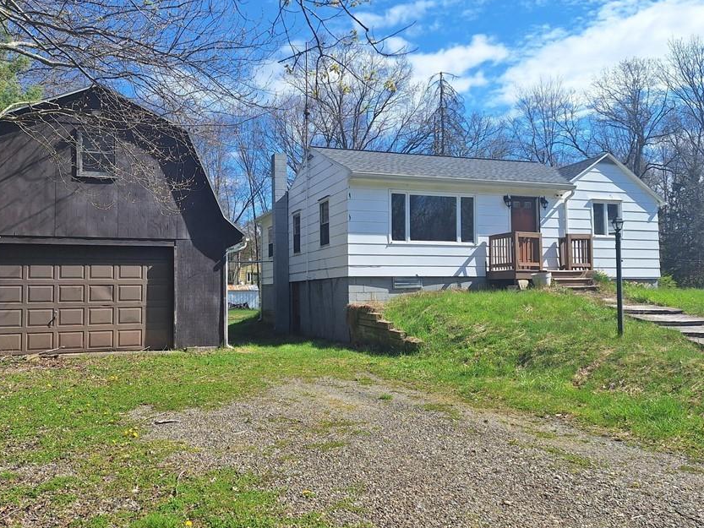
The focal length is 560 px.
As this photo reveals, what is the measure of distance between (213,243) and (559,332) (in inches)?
278

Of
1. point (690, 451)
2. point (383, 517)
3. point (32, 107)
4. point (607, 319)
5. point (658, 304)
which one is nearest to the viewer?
point (383, 517)

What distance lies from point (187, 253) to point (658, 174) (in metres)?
26.6

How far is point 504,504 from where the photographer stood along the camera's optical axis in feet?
11.6

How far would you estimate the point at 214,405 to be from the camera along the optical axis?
6411 millimetres

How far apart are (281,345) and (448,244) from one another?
462cm

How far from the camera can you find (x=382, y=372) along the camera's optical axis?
8.90m

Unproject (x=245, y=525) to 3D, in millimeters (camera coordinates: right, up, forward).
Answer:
(-600, -1473, 3123)

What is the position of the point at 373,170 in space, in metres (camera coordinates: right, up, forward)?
(0.49, 2.13, 12.82)

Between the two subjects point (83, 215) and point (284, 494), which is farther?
point (83, 215)

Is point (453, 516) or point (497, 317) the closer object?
point (453, 516)

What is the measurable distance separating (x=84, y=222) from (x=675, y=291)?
13341mm

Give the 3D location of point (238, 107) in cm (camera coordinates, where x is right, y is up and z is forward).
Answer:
(-114, 158, 564)

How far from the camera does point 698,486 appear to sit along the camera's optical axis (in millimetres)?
3959

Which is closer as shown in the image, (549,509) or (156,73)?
(549,509)

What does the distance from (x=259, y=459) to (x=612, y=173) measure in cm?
1372

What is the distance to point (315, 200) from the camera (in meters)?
14.7

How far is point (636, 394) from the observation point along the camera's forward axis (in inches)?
255

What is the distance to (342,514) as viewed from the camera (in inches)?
131

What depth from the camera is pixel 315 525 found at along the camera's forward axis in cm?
317

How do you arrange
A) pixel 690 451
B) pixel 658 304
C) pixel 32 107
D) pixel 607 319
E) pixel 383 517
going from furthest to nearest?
1. pixel 658 304
2. pixel 607 319
3. pixel 32 107
4. pixel 690 451
5. pixel 383 517

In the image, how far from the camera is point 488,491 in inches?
148

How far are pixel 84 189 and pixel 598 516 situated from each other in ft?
34.6
